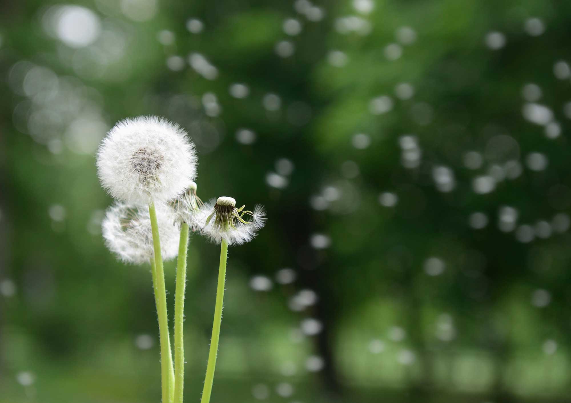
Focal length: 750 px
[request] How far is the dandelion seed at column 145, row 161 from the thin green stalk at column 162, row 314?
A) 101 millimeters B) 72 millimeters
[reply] B
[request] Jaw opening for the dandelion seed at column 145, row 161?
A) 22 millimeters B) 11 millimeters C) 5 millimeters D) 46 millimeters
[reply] D
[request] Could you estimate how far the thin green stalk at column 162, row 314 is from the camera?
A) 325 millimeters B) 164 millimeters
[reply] A
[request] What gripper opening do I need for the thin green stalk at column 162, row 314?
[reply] 4 millimeters
